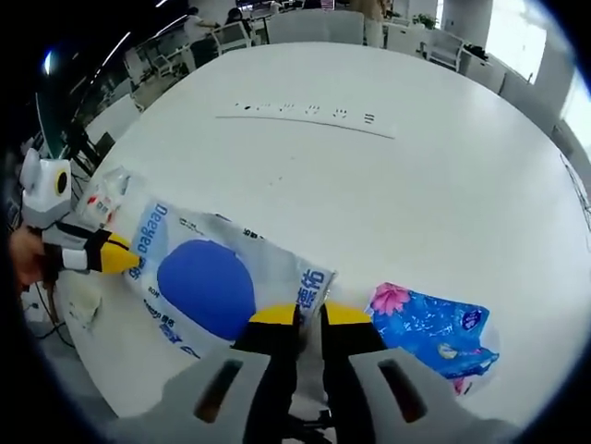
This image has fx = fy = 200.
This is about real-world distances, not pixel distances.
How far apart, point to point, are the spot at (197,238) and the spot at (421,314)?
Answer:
Roughly 20.7 cm
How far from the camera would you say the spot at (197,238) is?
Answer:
Roughly 16.3 cm
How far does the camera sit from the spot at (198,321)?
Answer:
Roughly 12.8 cm
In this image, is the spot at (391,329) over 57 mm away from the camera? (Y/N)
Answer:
Y
